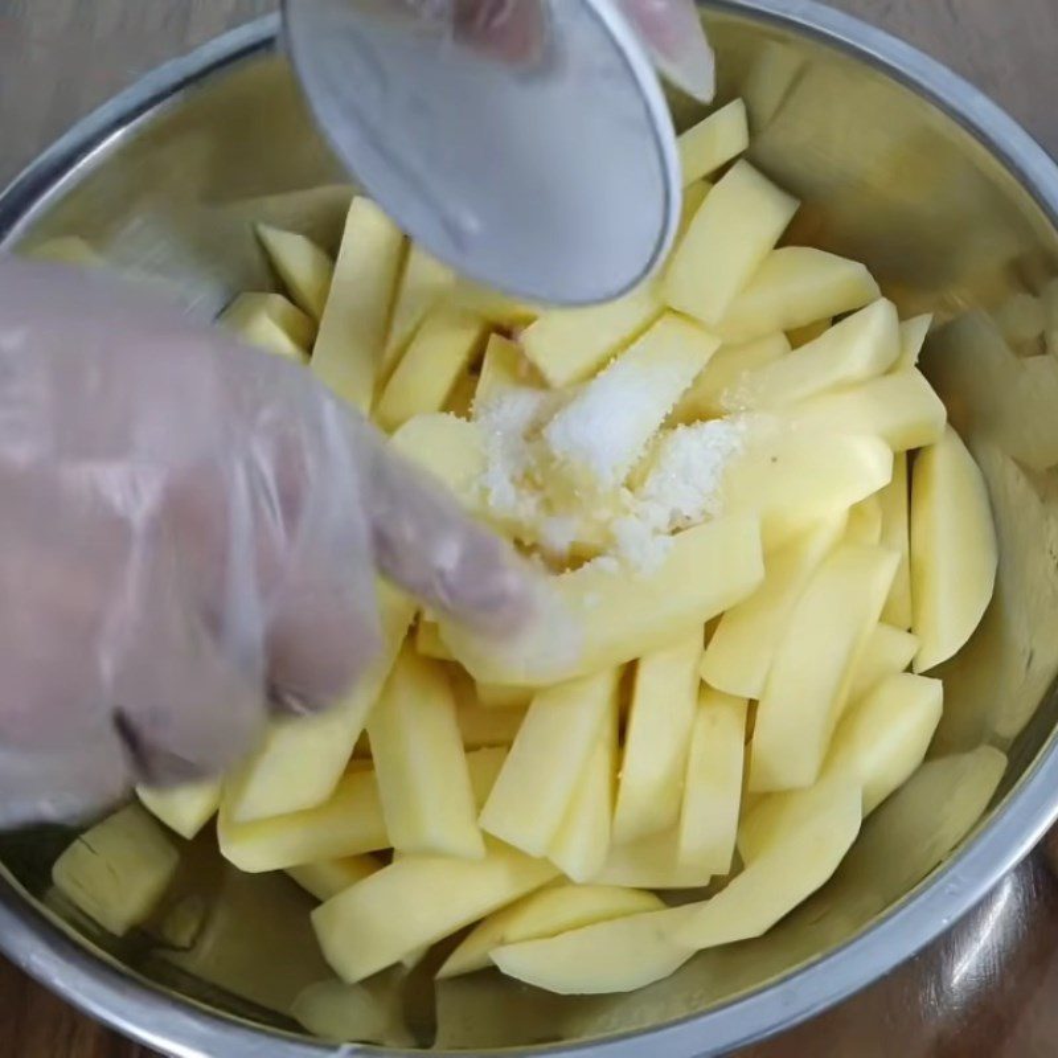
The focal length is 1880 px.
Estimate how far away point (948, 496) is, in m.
0.455
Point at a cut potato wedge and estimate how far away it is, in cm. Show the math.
Pixel: (624, 607)
Endpoints: (471, 673), (759, 549)
Size in pixels = sqrt((759 - 471)^2 + (673 - 549)^2) = 314 px
Physical size: about 7.0 cm
Depth = focal length * physical size / size in pixels = 1880 * 7.0 / 314 = 41.9 cm
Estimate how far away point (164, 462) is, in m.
0.332
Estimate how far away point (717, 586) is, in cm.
42.0
